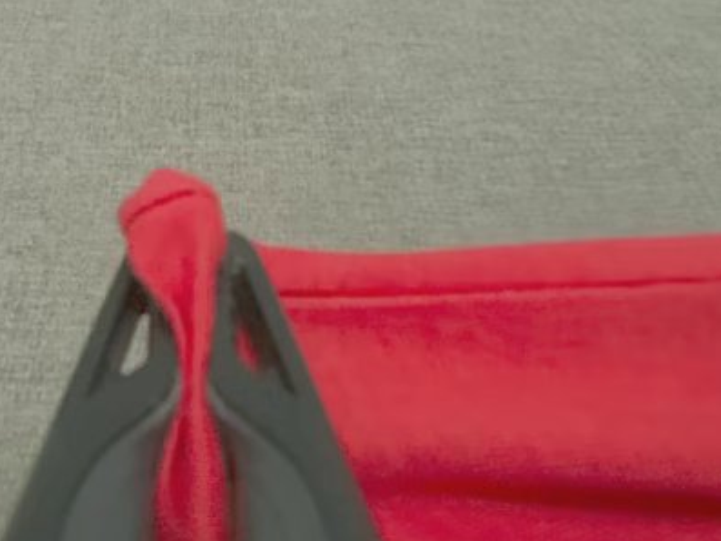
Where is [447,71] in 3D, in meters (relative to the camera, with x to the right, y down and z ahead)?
(0.023, -0.054, 0.244)

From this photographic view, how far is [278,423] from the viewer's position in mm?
78

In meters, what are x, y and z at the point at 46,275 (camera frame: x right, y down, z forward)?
(-0.063, 0.001, 0.173)

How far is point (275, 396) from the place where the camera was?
0.265 ft

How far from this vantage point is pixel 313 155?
211 mm

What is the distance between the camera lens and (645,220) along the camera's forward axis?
0.210 meters

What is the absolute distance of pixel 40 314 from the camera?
0.545 feet

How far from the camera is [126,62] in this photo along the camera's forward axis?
22.9 cm

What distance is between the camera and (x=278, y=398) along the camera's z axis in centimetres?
8.1

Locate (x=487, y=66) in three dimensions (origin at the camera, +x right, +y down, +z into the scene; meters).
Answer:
(0.034, -0.056, 0.250)

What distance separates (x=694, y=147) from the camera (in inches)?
9.12

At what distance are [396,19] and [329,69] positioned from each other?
1.55 inches

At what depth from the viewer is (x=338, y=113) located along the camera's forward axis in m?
0.224
